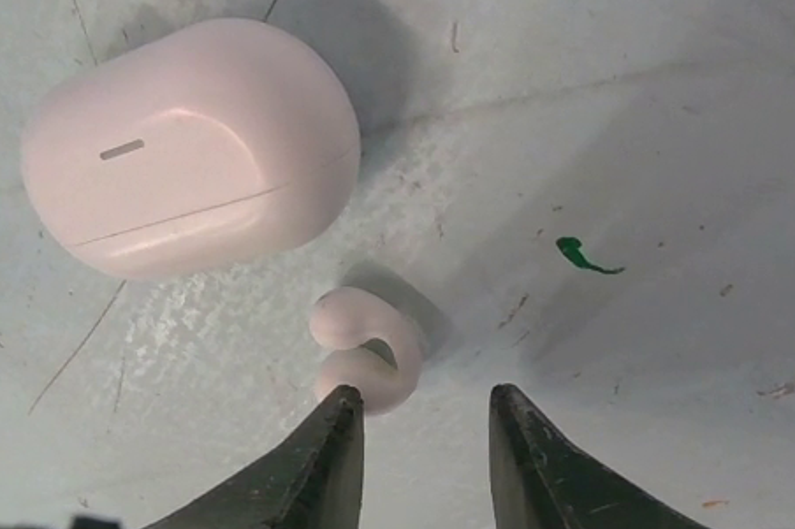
Would you mind estimating how wide the pale pink case is (metres)? Leave out the unit.
0.037
Between the pale pink case and the white earbud, which is at greater depth?
white earbud
